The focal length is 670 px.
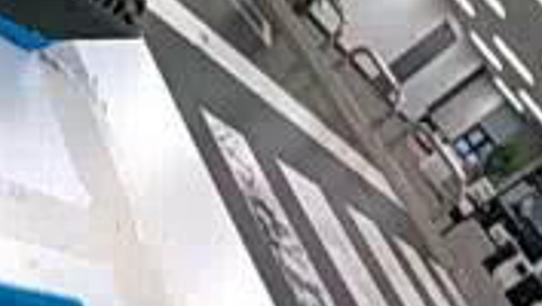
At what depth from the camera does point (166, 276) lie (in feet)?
1.65

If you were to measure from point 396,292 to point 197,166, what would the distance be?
12.689 feet

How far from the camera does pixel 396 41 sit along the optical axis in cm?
738.7

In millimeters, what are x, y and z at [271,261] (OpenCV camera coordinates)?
(6, 475, 2902)

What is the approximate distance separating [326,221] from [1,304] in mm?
3891

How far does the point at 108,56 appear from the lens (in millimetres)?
720

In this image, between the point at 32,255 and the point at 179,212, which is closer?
the point at 32,255

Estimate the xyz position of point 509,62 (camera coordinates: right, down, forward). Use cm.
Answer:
(266.7, -102.0, 723.7)

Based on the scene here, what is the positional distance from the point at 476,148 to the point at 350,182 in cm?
245.9

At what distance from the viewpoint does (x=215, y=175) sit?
10.178 ft

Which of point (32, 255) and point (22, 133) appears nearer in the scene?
point (32, 255)

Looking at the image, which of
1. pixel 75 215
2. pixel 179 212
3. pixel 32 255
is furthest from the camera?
pixel 179 212

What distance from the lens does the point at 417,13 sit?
733.0cm

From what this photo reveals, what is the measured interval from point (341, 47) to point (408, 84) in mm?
853

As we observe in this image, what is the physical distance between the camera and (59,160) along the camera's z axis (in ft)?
1.65

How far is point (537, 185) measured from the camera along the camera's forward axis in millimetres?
7099

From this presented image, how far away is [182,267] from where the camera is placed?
20.89 inches

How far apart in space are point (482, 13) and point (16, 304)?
757.2cm

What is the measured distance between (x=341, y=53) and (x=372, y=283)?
398.8 cm

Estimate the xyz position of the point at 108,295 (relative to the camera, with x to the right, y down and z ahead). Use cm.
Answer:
(-10.0, 9.0, 43.1)

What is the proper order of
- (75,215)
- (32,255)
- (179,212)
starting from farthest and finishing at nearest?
(179,212) → (75,215) → (32,255)

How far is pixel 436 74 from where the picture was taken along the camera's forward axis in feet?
24.23
